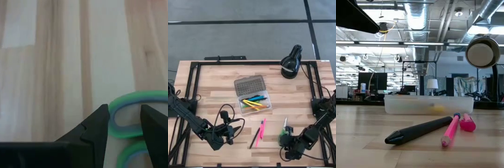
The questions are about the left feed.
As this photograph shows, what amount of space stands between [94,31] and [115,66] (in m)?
0.038

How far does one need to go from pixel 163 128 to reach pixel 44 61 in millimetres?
110

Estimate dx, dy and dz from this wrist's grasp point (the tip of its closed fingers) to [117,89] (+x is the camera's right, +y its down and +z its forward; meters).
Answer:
(-0.003, -0.015, 0.012)

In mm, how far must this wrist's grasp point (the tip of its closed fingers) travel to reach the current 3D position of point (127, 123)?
11

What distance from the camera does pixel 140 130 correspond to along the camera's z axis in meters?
0.104

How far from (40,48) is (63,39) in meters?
0.022

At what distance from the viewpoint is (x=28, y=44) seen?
148 mm

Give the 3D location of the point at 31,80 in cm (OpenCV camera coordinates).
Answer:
(-4.3, -0.3, 13.9)

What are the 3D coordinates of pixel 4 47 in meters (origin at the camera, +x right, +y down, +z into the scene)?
(-0.072, -0.034, 0.154)

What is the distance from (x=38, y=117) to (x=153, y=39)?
0.374 feet

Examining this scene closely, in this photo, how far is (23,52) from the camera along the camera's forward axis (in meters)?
0.148

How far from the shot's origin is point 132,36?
0.406ft

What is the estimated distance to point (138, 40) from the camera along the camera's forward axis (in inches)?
4.78

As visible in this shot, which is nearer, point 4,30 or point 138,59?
point 138,59

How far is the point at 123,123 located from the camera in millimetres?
111

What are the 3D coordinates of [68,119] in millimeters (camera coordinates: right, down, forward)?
(-11, 28, 123)

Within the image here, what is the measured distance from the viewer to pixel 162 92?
10.6cm

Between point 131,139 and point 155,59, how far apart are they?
6.5 cm

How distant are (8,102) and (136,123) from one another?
0.107m

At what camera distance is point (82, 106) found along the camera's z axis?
122 millimetres

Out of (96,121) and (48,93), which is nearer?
(96,121)

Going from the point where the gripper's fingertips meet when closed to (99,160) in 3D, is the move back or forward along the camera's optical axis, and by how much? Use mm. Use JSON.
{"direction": "back", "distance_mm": 31}

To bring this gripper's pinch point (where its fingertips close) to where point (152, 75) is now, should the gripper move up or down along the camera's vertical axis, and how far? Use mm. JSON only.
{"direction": "up", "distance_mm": 26}

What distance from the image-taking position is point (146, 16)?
0.124 m

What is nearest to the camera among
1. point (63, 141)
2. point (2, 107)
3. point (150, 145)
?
point (63, 141)

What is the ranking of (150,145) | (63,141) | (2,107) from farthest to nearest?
(2,107)
(150,145)
(63,141)

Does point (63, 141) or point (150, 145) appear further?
point (150, 145)
